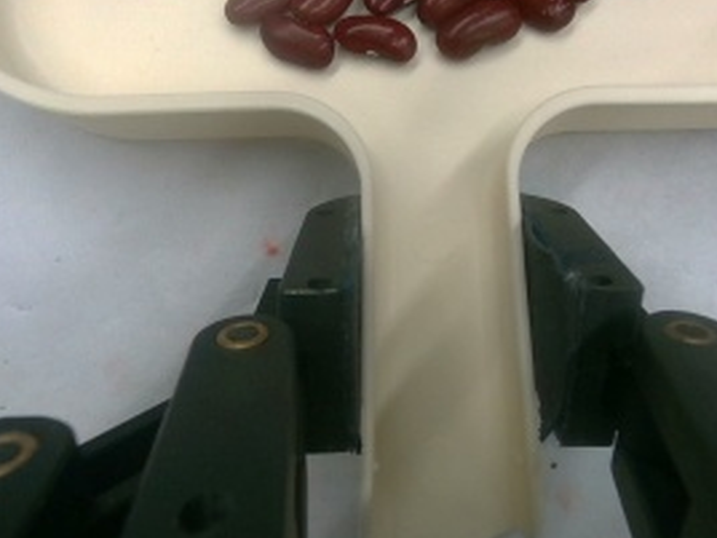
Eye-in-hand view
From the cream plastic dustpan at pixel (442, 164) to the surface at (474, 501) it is six centimetres.
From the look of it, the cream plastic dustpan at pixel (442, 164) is ten centimetres from the camera.
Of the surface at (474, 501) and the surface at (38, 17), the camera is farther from the surface at (38, 17).
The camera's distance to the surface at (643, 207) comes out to eleven centimetres.
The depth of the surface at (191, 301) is eleven centimetres.
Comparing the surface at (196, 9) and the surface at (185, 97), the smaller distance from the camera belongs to the surface at (185, 97).
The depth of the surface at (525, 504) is nine centimetres.
